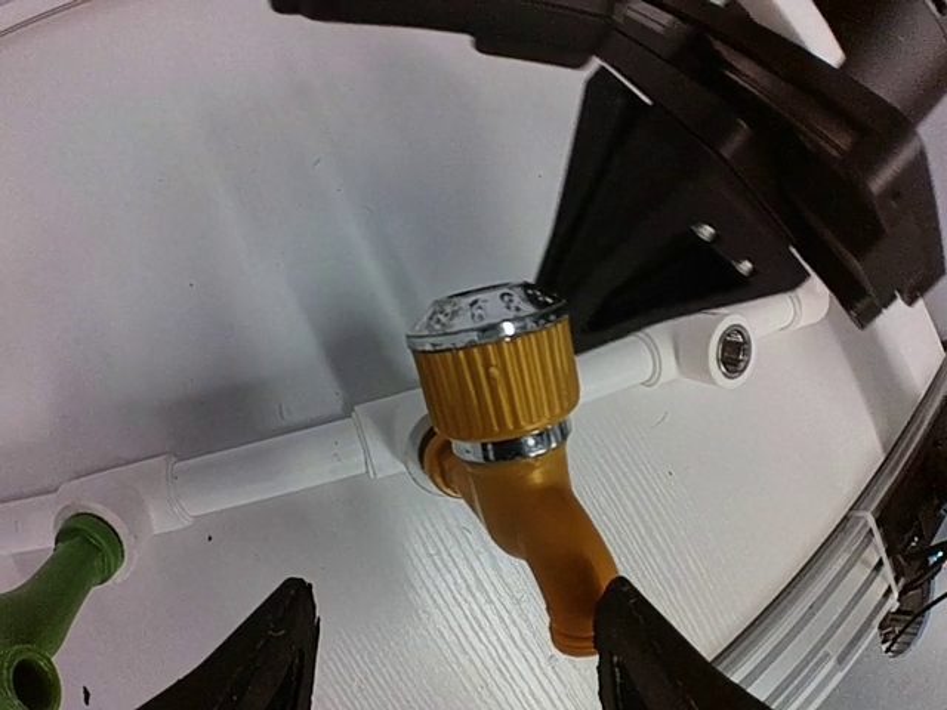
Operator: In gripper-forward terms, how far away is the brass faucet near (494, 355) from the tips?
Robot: Roughly 0.028 m.
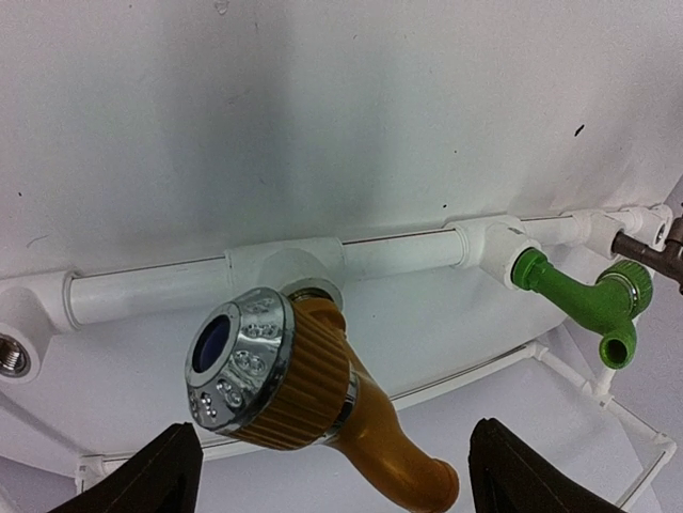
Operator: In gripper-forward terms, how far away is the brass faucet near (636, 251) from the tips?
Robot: Roughly 0.162 m.
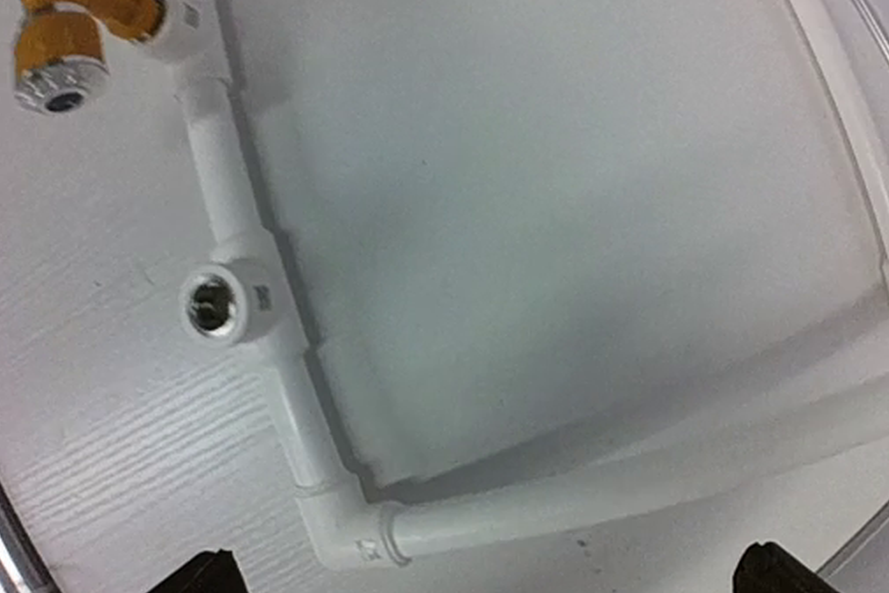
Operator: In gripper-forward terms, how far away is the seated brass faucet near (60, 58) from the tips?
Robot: Roughly 0.128 m.
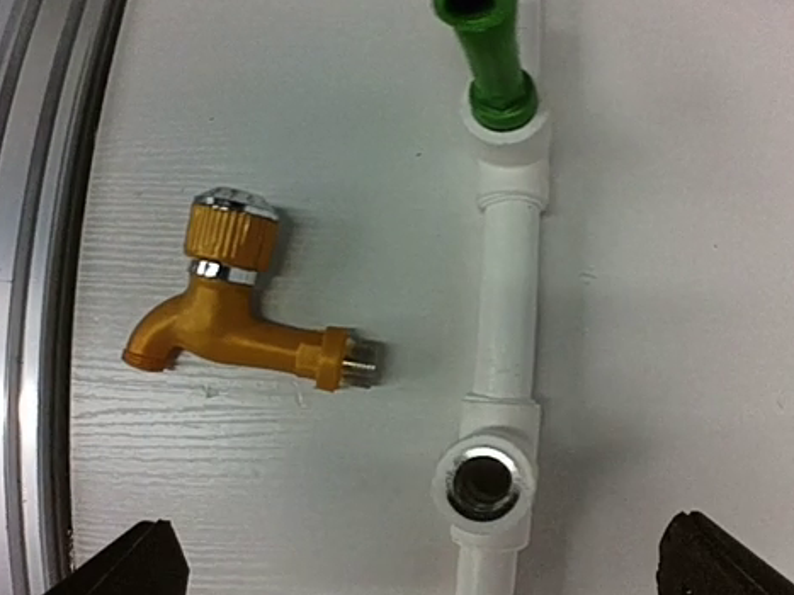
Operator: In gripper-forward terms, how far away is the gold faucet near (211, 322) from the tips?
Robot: Roughly 0.134 m.
